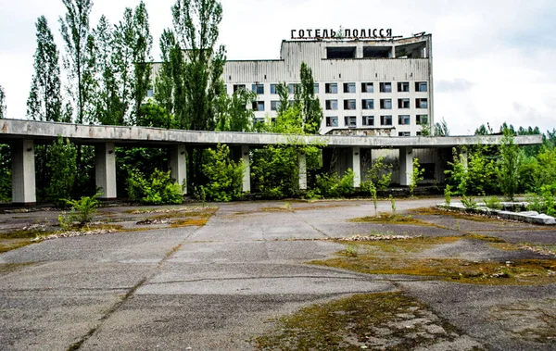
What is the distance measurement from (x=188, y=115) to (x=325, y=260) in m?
24.6

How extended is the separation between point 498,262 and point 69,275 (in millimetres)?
6089

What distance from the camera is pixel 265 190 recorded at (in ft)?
91.8

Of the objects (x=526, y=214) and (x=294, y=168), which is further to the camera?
(x=294, y=168)

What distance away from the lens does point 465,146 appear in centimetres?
3394

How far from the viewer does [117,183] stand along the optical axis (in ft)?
101

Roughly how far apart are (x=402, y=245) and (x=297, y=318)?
4939 millimetres

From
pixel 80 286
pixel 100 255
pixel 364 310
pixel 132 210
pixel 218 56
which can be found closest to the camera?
pixel 364 310

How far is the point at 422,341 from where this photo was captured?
355 cm

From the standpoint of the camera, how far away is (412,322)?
3992 mm

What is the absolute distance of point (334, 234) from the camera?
10461 mm

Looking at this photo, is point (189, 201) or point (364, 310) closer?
point (364, 310)

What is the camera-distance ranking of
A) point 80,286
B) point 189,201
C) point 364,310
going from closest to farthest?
point 364,310 < point 80,286 < point 189,201

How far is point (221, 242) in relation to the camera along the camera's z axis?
31.6 feet

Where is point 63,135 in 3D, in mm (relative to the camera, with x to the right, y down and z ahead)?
(-10058, -1868, 21828)

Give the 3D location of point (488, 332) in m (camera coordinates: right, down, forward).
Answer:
(1.69, 1.25, 3.72)

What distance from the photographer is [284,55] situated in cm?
5716

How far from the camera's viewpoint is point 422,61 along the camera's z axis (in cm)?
5856

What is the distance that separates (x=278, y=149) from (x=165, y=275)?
22266mm

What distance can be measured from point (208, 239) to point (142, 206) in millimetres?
13336

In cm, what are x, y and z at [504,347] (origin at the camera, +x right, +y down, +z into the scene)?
(164, 125, 338)

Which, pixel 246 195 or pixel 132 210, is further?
pixel 246 195

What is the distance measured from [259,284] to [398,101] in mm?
56979
